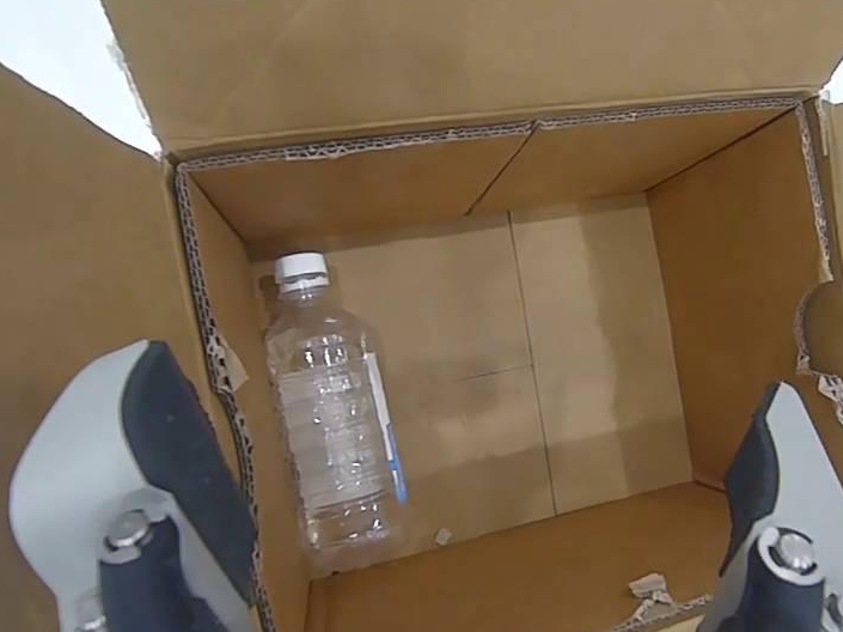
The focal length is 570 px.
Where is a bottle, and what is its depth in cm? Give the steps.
Location: (322, 362)
Opposite edges: (301, 253), (364, 564)
Size in the image = √((364 − 301)² + (564 − 253)²) = 317 px
Physical size ≈ 18.3 cm
Distance from the camera = focal length × physical size / size in the image = 570 × 18.3 / 317 = 32.9 cm
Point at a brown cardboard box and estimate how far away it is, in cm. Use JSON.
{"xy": [481, 14], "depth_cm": 20.0}
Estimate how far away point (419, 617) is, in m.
0.300
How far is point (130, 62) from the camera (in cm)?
18.0
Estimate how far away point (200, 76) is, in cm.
19.0
